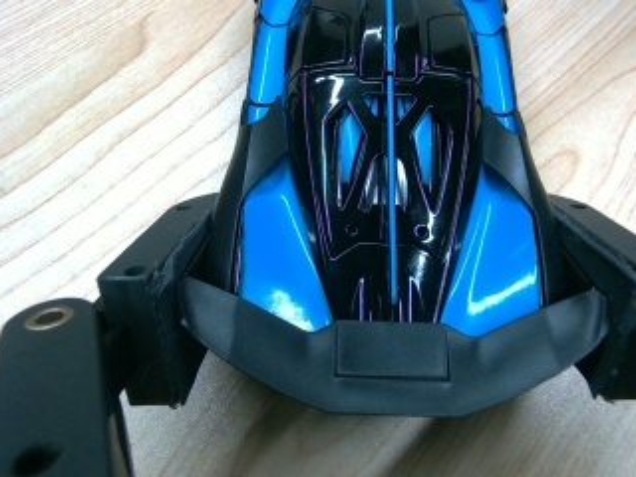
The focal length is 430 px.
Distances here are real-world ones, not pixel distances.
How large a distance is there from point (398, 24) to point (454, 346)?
70 millimetres

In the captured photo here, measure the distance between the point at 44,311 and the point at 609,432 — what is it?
11.6cm

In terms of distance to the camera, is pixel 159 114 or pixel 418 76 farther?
pixel 159 114

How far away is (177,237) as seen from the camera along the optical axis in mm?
83

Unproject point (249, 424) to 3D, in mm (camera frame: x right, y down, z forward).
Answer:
(-15, 41, 97)

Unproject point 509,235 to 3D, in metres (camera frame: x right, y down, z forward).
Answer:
(0.036, -0.001, 0.078)

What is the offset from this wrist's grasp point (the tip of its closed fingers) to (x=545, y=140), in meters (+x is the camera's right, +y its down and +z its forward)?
(0.055, -0.025, 0.017)

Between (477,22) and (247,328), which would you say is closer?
(247,328)

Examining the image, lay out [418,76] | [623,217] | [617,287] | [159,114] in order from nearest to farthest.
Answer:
[617,287], [418,76], [623,217], [159,114]

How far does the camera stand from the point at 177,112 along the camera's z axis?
0.436ft

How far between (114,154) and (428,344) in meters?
0.10

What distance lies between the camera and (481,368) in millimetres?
65

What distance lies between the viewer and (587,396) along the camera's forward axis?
0.10 meters

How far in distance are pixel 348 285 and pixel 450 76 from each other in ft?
0.17

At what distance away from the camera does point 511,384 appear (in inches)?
2.51

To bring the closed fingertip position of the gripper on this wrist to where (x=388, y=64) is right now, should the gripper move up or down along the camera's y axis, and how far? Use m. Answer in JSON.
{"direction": "up", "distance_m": 0.032}

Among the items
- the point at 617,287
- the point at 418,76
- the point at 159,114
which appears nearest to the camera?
the point at 617,287

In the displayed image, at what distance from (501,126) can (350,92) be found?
33mm

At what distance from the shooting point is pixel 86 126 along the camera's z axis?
0.434ft

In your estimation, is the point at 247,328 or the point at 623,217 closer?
the point at 247,328

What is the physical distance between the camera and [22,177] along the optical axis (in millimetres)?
126

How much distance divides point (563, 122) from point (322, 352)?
109 millimetres

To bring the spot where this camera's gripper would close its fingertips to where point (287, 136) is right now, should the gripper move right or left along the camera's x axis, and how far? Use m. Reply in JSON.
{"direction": "left", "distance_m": 0.019}

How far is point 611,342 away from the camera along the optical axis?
7.0cm

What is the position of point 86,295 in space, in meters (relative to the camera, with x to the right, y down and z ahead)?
(-0.057, 0.014, 0.111)

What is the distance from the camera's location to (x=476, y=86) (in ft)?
0.30

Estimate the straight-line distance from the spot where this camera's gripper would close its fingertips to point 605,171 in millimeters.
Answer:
73
